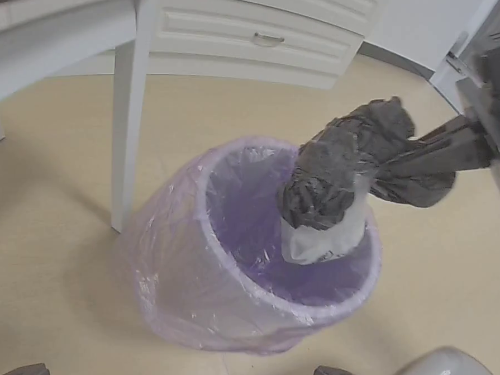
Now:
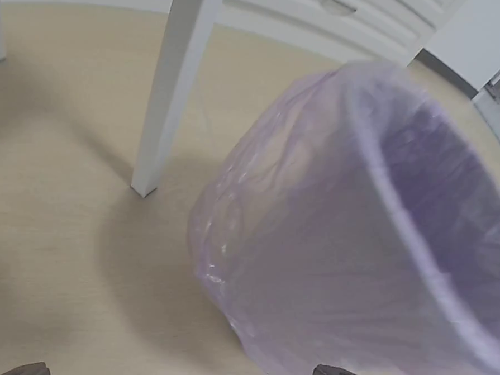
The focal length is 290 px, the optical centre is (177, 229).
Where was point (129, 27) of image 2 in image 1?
[95, 93]
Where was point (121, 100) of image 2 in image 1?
[96, 161]
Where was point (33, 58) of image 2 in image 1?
[25, 135]
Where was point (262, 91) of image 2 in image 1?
[206, 131]
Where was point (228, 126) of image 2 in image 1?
[179, 167]
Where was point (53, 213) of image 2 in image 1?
[61, 253]
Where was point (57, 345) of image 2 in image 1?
[74, 338]
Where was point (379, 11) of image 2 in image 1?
[306, 35]
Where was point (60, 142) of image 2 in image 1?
[57, 201]
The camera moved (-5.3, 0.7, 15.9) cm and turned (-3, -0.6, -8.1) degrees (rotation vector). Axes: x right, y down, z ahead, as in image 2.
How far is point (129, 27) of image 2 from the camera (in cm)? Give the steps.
Match in image 1: (95, 93)
Lens distortion: too large to triangulate
Depth ≈ 54.8 cm
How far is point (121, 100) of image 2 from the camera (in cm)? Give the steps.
Match in image 1: (96, 161)
Lens distortion: too large to triangulate
Depth ≈ 43.2 cm
